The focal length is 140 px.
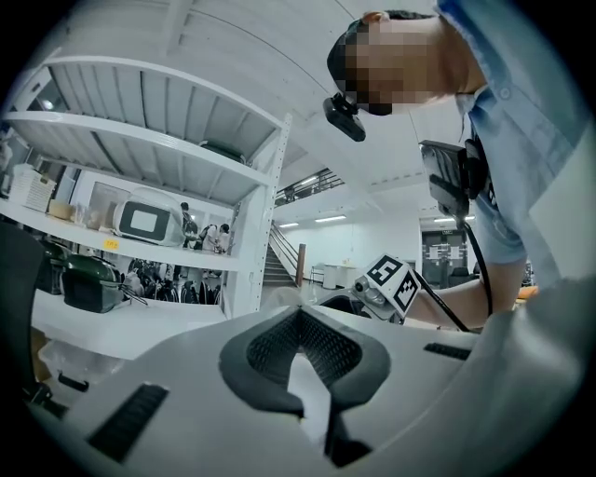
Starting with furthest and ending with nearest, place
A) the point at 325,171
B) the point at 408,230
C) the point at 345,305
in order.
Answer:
the point at 325,171 → the point at 408,230 → the point at 345,305

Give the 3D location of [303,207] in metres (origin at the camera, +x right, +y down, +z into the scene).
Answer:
(0.198, -1.049, 4.676)

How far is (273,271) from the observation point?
3.835 m

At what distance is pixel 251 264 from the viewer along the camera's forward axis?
595mm

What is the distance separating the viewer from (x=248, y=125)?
2.446ft

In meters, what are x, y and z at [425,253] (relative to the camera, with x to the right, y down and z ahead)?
(4.714, 0.575, 4.131)

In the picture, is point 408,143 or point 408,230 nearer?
point 408,143

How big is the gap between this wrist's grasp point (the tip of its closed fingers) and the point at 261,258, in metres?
0.544

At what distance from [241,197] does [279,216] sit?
4657 millimetres

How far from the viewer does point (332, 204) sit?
410.0 cm

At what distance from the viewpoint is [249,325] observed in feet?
0.249

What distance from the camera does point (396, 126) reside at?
1360 mm

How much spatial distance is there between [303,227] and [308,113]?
13.768 feet

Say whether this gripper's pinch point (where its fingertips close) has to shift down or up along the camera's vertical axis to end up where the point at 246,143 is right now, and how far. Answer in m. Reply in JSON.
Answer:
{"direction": "up", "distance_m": 0.773}

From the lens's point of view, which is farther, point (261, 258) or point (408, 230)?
point (408, 230)

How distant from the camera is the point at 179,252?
1.362 feet

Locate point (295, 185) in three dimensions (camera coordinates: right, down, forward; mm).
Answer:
(-58, -1917, 4950)

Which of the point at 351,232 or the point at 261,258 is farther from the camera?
the point at 351,232

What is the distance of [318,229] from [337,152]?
3.132 metres

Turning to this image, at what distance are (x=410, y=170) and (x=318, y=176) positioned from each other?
250.4cm

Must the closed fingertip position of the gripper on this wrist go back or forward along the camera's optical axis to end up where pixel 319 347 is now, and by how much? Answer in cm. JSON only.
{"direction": "back", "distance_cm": 3.1}

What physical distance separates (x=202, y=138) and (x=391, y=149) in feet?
8.254

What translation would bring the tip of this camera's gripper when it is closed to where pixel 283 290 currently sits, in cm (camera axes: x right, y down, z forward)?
(-13.6, 43.3, 115.8)

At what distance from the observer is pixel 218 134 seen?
2.661ft

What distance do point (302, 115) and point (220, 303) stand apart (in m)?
2.324

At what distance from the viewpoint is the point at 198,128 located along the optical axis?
0.726 m

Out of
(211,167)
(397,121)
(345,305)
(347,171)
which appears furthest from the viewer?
(347,171)
